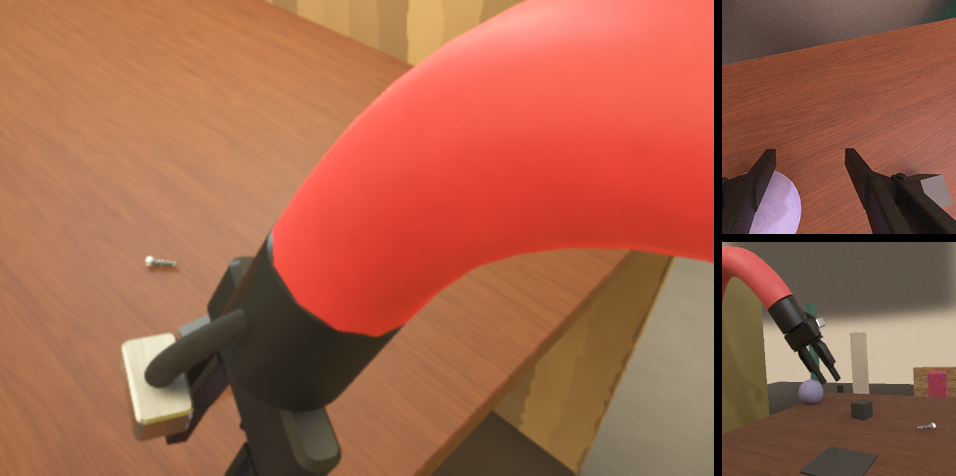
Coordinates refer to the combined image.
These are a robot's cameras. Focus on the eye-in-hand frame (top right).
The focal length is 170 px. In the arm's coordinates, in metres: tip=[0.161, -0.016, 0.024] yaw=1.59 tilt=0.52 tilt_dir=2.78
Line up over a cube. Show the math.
Cube: at (933, 187)
Where the gripper would land: (799, 160)
Error right in the image ≈ 0.141 m
Error up in the image ≈ -0.032 m
Image right, in the arm's axes = (cos(yaw), sin(yaw)) = (cos(1.59), sin(1.59)) = (-0.019, 1.000)
Image up, in the arm's axes = (-sin(yaw), cos(yaw)) = (-1.000, -0.019)
Move = error right * image right + error up * image up = 0.141 * (-0.019, 1.000) + (-0.032) * (-1.000, -0.019) = (0.029, 0.142) m
New position = tip + move = (0.161, -0.016) + (0.029, 0.142) = (0.190, 0.126) m
Distance to move = sqrt(0.029^2 + 0.142^2) = 0.145 m
Lined up to begin with (within 0.02 m)? 0.145 >= 0.02, so no
